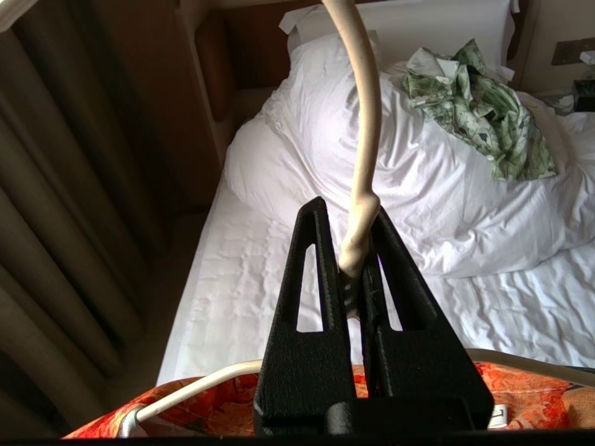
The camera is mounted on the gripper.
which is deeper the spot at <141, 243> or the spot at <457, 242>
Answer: The spot at <141, 243>.
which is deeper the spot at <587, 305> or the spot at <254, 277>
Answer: The spot at <254, 277>.
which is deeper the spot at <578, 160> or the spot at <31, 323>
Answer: The spot at <31, 323>.
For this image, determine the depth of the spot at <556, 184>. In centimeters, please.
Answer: ~90 cm.
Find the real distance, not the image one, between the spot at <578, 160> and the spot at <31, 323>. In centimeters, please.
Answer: ~166 cm.
